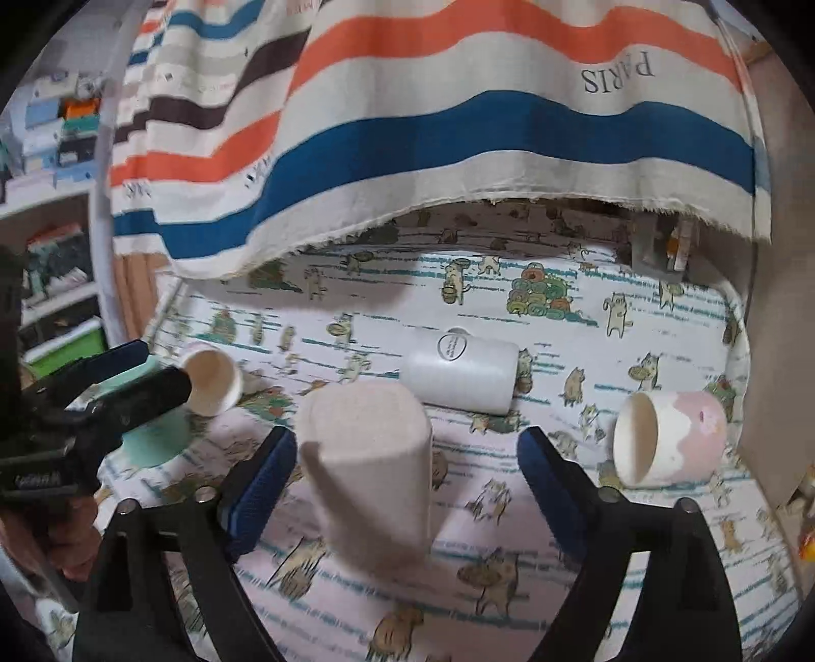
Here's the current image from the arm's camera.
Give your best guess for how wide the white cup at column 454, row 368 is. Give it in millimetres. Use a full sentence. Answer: To grasp the white cup at column 454, row 368, the gripper must open about 107 millimeters.
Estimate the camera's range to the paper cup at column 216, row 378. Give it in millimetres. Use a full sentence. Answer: The camera sees the paper cup at column 216, row 378 at a depth of 322 millimeters.
